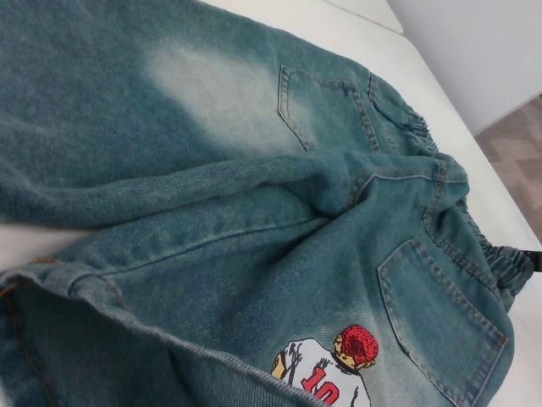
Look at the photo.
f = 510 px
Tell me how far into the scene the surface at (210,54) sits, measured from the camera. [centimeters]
37.3 cm
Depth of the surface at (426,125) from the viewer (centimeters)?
58.1 cm
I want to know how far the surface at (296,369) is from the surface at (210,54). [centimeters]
22.6 cm
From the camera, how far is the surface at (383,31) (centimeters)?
76.8 cm
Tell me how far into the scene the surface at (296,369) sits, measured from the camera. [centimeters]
27.5 cm
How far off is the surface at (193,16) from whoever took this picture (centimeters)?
37.9 cm
